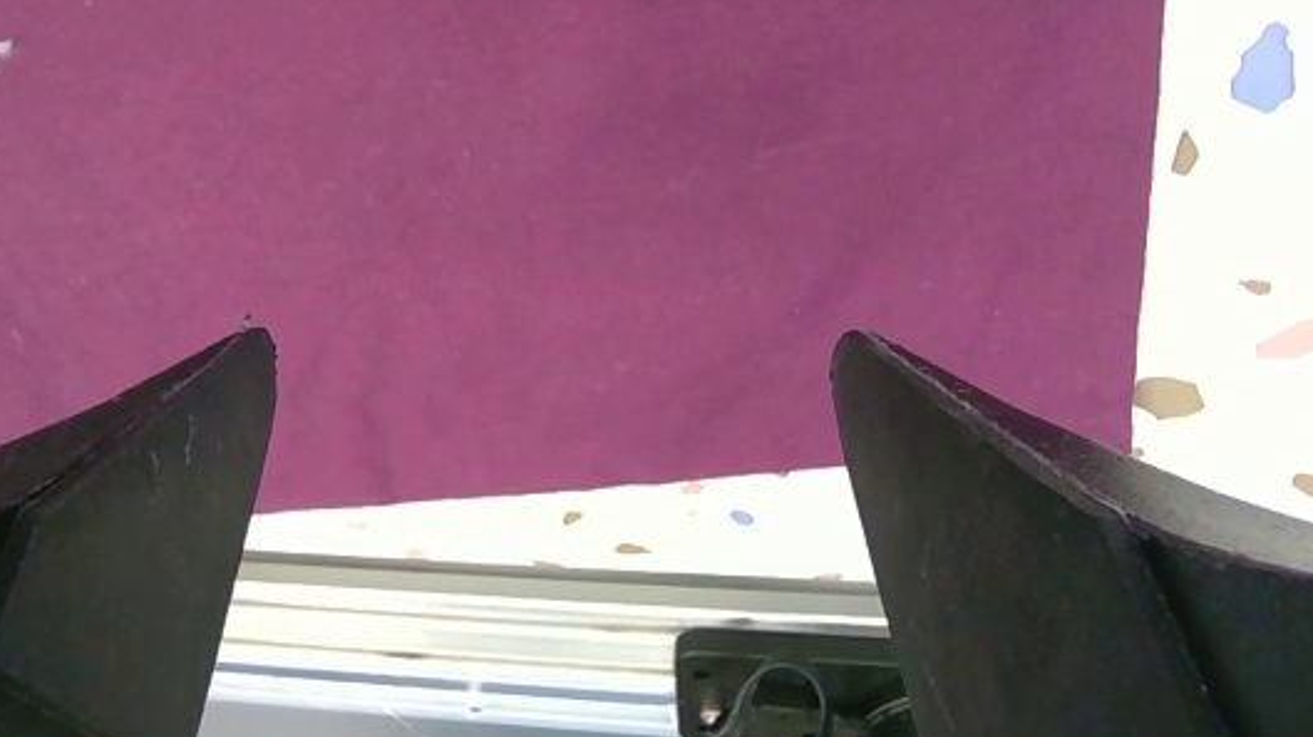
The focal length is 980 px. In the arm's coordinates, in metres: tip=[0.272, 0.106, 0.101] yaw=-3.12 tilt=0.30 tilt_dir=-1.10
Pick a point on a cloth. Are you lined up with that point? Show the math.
Cloth: at (567, 18)
Spot straight below the gripper: (608, 84)
Error right in the image ≈ -0.010 m
Error up in the image ≈ 0.016 m
Image right, in the arm's axes = (cos(yaw), sin(yaw)) = (cos(-3.12), sin(-3.12)) = (-1.000, -0.022)
Image up, in the arm's axes = (-sin(yaw), cos(yaw)) = (0.022, -1.000)
Move = error right × image right + error up × image up = -0.010 × (-1.000, -0.022) + 0.016 × (0.022, -1.000) = (0.010, -0.016) m
Target = tip + move = (0.272, 0.106) + (0.010, -0.016) = (0.282, 0.090) m
Distance to move = √(0.010² + (-0.016)²) = 0.019 m
Lined up (within 0.02 m)? 0.019 < 0.02, so yes
